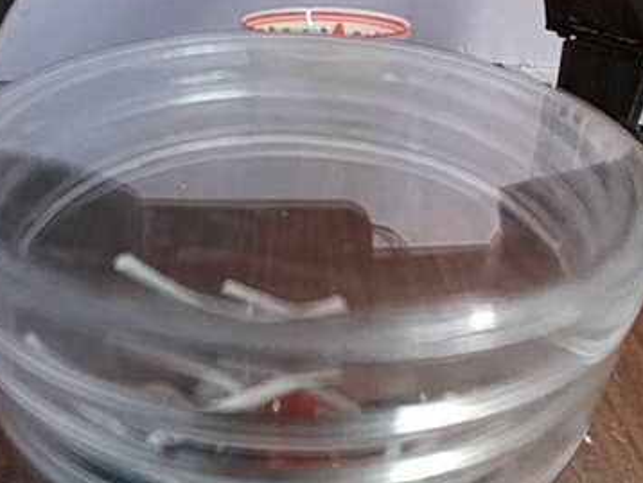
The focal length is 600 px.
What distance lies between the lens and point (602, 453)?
0.17 meters

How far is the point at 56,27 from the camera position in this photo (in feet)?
1.76

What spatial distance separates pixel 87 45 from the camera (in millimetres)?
548

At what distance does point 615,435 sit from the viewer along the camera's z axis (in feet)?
0.57

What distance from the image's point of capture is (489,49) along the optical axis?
1.957ft

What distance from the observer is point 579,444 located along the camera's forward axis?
0.17 metres

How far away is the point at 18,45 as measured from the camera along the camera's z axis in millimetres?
538

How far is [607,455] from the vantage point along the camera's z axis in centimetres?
16.8

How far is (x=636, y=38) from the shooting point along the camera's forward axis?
0.32 m
